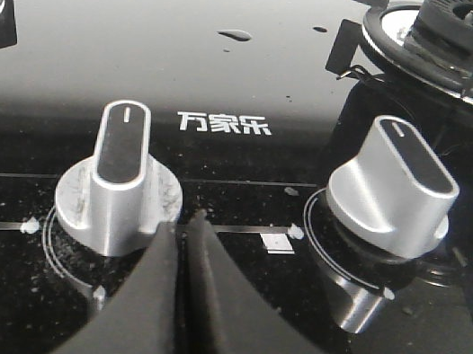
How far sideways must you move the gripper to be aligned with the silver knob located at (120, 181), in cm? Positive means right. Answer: -1.7
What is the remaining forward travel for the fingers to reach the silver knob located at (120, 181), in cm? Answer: 1.3
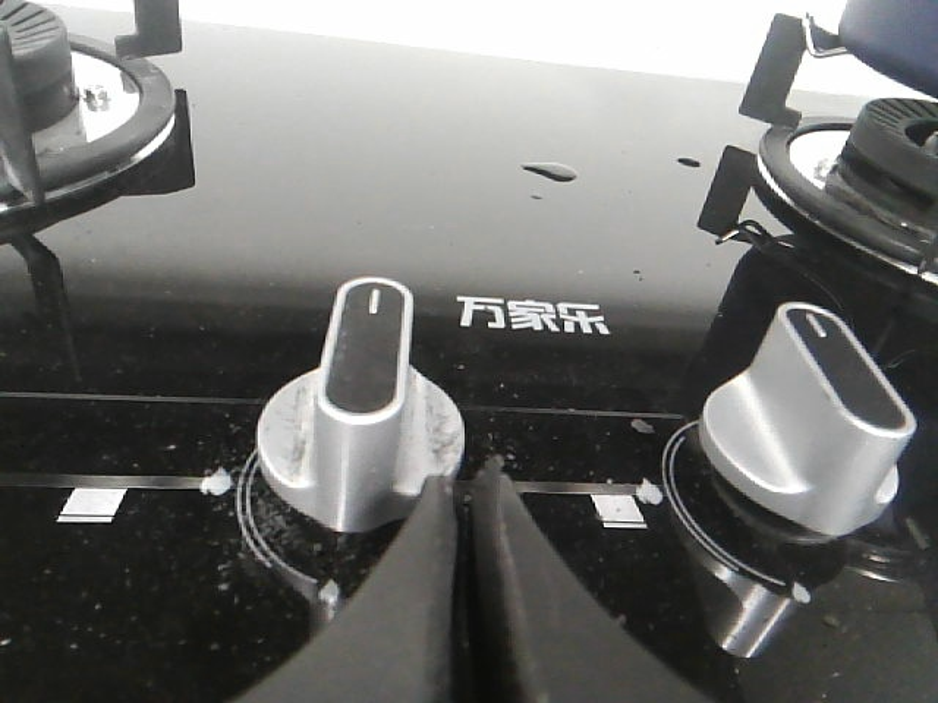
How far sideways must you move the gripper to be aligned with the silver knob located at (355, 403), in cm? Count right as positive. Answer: -1.9
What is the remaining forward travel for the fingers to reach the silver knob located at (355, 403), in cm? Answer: 1.5
